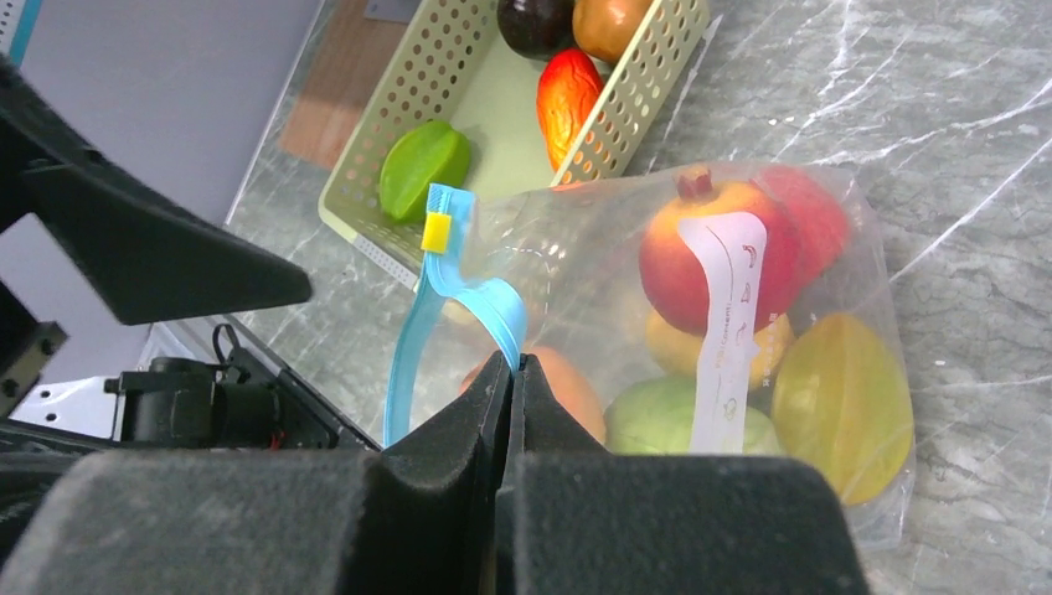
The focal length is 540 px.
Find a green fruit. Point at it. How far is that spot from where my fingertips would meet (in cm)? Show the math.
Where the fingertips would meet: pixel (514, 362), depth ≈ 14.9 cm
Green fruit: pixel (428, 158), depth ≈ 45.6 cm
Ahead = object depth − fingertip depth = 45.6 − 14.9 = 30.7 cm
Right of the fingertips ≈ -8.5 cm
Down from the fingertips ≈ -13.5 cm
Total distance = √(ahead² + right² + down²) = √(30.7² + (-8.5)² + (-13.5)²) = 34.6 cm
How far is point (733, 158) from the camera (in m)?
0.37
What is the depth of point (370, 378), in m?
0.50
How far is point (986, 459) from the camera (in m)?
0.27
